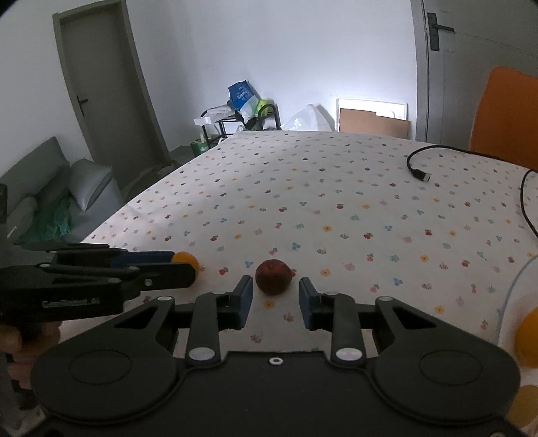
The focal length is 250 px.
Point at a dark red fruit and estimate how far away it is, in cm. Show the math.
Location: (272, 276)
Edge pixels: (260, 264), (286, 290)
Size in pixels = √((286 − 260)² + (290 − 264)²) = 37 px
True size ≈ 2.6 cm
Depth = focal length × true size ÷ size in pixels = 250 × 2.6 ÷ 37 = 17.6 cm
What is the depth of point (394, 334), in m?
0.062
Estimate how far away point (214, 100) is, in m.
1.998
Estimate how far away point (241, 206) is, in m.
0.278
